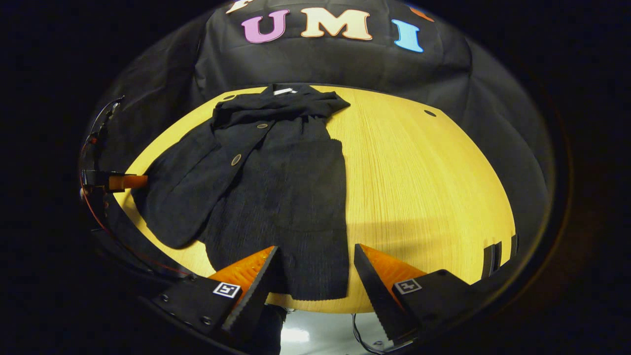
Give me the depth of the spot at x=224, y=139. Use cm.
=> 25.3 cm.
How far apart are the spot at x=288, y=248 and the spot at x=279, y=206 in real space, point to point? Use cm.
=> 5.7 cm.
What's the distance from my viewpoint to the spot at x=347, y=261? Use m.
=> 0.145 m.
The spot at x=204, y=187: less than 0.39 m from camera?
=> Yes.
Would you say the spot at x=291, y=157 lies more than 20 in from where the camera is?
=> No.
